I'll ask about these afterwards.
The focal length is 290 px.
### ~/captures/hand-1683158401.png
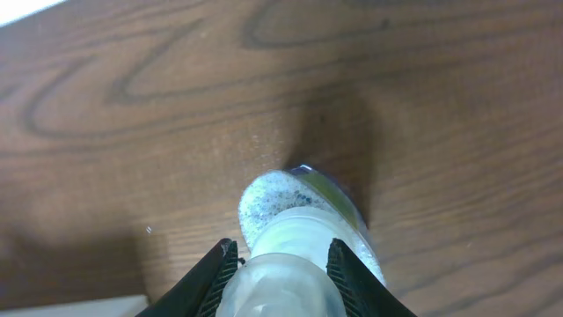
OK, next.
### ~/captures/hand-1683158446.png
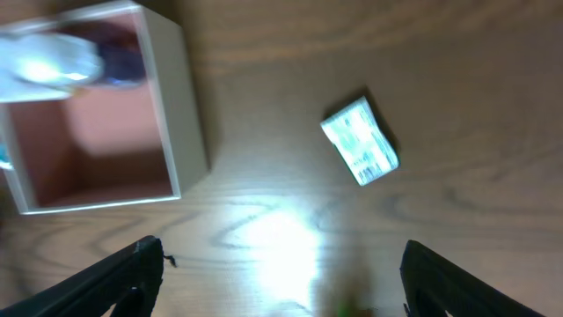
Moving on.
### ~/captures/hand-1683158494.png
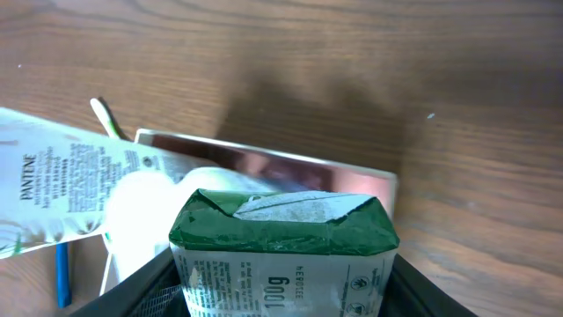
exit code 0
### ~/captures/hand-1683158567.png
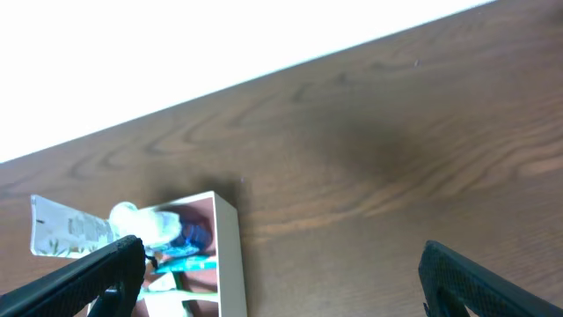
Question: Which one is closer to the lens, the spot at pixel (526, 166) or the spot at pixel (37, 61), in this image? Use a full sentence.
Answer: From the camera's viewpoint, the closer of the spot at pixel (526, 166) and the spot at pixel (37, 61) is the spot at pixel (526, 166).

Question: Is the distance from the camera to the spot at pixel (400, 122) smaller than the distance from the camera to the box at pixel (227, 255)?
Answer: No

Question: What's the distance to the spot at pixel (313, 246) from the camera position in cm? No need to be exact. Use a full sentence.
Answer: The estimated depth of the spot at pixel (313, 246) from the camera is 43 cm.

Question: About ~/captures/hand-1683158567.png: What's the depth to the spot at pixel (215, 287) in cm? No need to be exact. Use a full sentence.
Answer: The distance from the camera to the spot at pixel (215, 287) is 44 cm.

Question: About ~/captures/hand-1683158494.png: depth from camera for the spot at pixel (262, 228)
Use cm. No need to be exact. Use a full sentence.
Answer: The spot at pixel (262, 228) has a depth from the camera of 7 cm.

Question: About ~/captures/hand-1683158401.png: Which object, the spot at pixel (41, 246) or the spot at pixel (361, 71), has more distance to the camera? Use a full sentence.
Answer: Comparing the spot at pixel (361, 71) and the spot at pixel (41, 246), the more distant object is the spot at pixel (41, 246).

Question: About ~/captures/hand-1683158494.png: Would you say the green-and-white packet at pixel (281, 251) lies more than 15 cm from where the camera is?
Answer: No

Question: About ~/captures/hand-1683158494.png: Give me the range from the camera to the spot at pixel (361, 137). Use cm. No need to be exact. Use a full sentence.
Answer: The camera is separated from the spot at pixel (361, 137) by 24 cm.

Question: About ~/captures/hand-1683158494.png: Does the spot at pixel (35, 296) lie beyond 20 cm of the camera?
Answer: Yes

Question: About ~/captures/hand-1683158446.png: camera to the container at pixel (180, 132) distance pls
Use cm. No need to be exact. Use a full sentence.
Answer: As far as I can tell, the container at pixel (180, 132) is 31 cm from the camera.

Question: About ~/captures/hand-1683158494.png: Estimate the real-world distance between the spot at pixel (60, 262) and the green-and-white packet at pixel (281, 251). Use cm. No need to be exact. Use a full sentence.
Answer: The distance separating the spot at pixel (60, 262) and the green-and-white packet at pixel (281, 251) is roughly 42 cm.

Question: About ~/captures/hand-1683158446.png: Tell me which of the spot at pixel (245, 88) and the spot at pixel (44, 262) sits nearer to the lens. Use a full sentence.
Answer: Of the spot at pixel (245, 88) and the spot at pixel (44, 262), the one in front from the camera's view is the spot at pixel (245, 88).

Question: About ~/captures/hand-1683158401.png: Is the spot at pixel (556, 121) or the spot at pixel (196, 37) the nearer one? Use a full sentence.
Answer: Between the spot at pixel (556, 121) and the spot at pixel (196, 37), the lens is nearest to the spot at pixel (556, 121).

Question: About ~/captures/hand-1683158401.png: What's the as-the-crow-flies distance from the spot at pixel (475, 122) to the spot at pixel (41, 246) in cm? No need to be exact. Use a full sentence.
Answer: The direct distance between the spot at pixel (475, 122) and the spot at pixel (41, 246) works out to 40 cm.

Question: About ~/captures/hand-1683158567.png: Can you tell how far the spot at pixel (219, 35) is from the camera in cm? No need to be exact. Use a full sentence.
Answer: As far as I can tell, the spot at pixel (219, 35) is 51 cm from the camera.

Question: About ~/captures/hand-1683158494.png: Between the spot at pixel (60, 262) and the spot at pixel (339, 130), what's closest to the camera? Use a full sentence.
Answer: Comparing the spot at pixel (60, 262) and the spot at pixel (339, 130), the smaller distance from the camera belongs to the spot at pixel (339, 130).

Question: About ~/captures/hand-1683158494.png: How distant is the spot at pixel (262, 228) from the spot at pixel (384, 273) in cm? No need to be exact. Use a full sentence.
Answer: The spot at pixel (384, 273) and the spot at pixel (262, 228) are 3 cm apart.

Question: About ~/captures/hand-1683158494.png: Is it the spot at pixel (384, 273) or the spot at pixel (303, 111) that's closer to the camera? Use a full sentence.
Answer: Between the spot at pixel (384, 273) and the spot at pixel (303, 111), the one more in the foreground is the spot at pixel (384, 273).

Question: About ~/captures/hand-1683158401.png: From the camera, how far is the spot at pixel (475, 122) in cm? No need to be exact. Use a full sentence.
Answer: The camera depth at the spot at pixel (475, 122) is 21 cm.

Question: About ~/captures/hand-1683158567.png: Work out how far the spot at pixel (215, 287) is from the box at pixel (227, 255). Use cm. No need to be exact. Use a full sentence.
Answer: The Euclidean distance from the spot at pixel (215, 287) to the box at pixel (227, 255) measures 8 cm.

